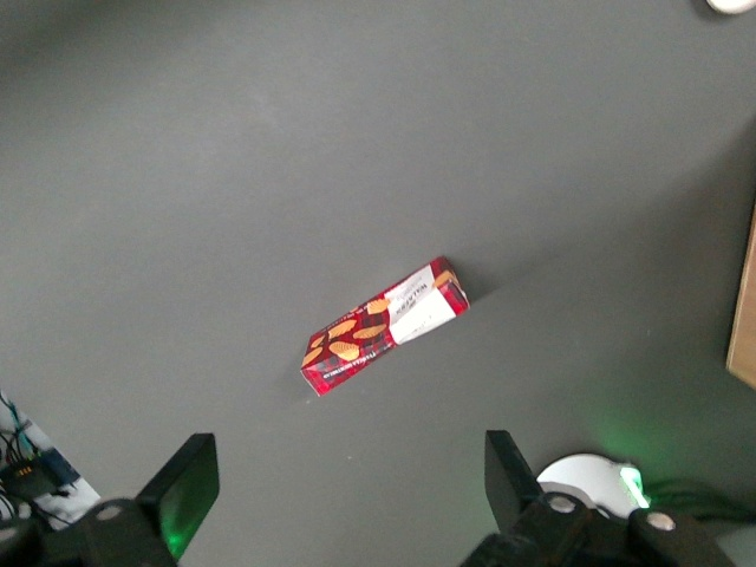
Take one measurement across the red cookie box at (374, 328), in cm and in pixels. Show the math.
Actual size ≈ 21.7 cm
Edge pixels: (301, 372), (458, 280)
Size in pixels = √((458 − 301)² + (372 − 280)²) = 182 px
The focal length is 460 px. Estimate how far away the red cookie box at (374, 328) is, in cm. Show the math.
Distance from the camera = focal length × actual size / size in pixels = 460 × 21.7 / 182 = 54.8 cm
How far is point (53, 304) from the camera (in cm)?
63.7
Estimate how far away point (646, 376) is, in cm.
64.9
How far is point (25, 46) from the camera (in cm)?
53.7
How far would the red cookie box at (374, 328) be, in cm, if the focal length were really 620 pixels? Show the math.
Distance from the camera = focal length × actual size / size in pixels = 620 × 21.7 / 182 = 73.9 cm
